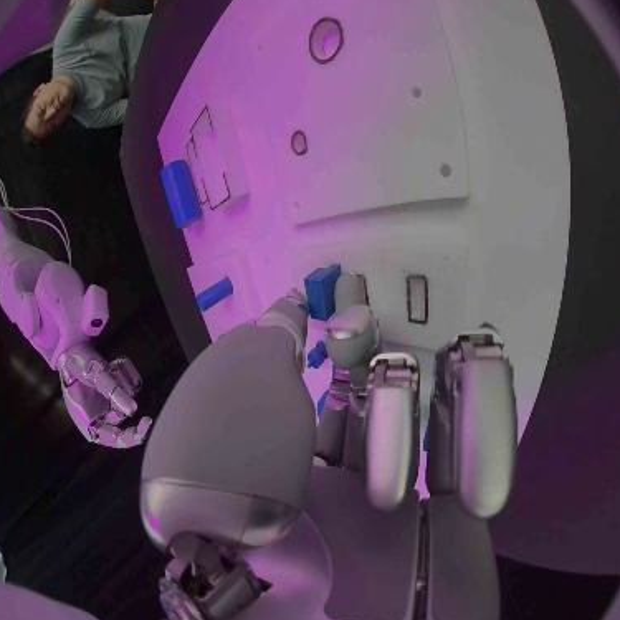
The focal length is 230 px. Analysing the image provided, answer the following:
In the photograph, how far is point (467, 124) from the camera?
76mm

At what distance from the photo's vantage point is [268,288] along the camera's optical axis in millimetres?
203

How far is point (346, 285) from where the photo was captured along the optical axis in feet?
0.423

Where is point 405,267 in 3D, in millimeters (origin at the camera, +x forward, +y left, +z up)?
(115, -51, 19)

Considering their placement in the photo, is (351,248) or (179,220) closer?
(351,248)

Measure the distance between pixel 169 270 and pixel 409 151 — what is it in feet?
1.384

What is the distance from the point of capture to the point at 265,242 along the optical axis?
7.28 inches

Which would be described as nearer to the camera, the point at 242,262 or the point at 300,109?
the point at 300,109

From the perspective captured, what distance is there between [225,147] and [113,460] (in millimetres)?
1194

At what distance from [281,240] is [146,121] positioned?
30.5 cm

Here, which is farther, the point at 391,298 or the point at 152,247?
the point at 152,247

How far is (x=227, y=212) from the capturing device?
202mm

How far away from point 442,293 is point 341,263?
62 mm

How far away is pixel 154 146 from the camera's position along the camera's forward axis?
10.22 inches

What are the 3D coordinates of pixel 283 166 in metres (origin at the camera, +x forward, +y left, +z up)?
(0.139, 0.017, 0.077)

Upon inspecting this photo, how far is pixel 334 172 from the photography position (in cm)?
12.0

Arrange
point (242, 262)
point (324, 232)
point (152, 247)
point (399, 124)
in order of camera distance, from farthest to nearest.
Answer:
point (152, 247) → point (242, 262) → point (324, 232) → point (399, 124)

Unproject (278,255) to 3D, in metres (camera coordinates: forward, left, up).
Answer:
(0.181, 0.025, 0.036)

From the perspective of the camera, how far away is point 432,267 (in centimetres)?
10.6

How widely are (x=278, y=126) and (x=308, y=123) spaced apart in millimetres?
25

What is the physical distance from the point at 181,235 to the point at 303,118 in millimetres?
264

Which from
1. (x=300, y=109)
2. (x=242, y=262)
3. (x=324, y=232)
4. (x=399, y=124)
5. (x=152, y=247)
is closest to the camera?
(x=399, y=124)

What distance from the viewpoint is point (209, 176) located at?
0.572ft
